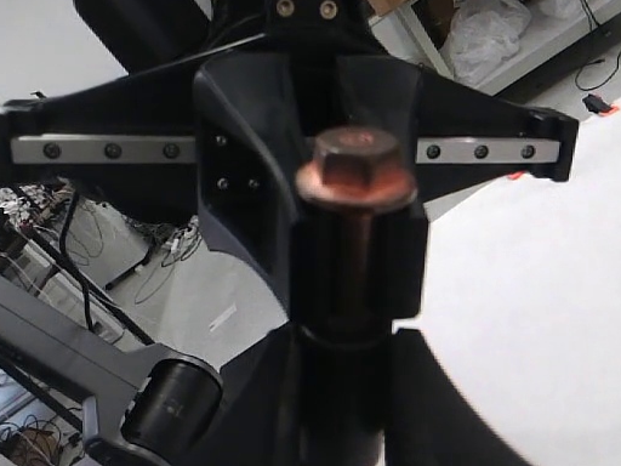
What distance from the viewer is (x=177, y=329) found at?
314.2 cm

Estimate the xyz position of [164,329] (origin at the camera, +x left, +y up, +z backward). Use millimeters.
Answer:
(768, -505, -3263)

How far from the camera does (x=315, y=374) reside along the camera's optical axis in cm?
10.5

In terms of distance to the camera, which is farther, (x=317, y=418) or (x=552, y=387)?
(x=552, y=387)

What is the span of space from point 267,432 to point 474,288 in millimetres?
561

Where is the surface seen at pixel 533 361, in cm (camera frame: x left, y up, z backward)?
(-18.5, -10.6, -50.0)

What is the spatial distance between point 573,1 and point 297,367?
8.922 ft

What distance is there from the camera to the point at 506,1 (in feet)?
8.48

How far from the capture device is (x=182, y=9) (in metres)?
0.20

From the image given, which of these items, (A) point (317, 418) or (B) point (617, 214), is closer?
(A) point (317, 418)

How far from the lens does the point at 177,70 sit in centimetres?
16.1

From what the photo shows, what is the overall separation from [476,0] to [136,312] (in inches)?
102.92

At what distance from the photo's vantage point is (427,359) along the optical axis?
104 mm

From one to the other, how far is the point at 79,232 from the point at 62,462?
162.9 cm

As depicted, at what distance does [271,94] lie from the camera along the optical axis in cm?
13.2

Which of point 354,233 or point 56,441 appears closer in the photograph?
point 354,233

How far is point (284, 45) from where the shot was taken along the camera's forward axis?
0.532 feet
